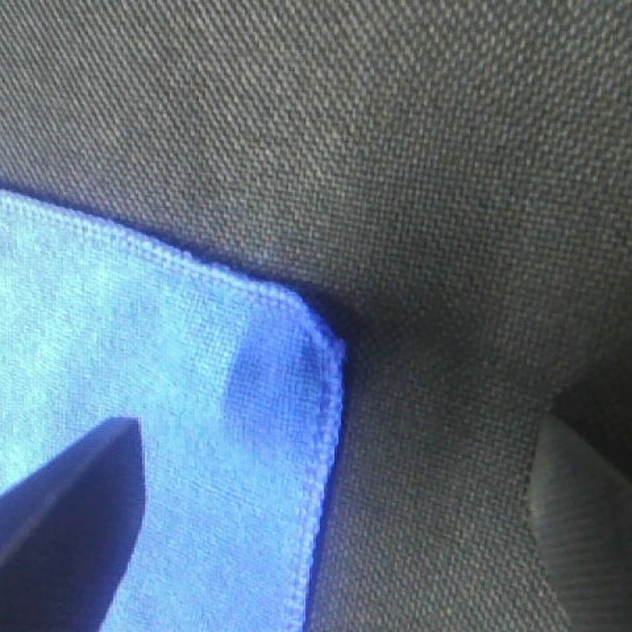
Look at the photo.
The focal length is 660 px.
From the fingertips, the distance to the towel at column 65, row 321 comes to 3.2in.
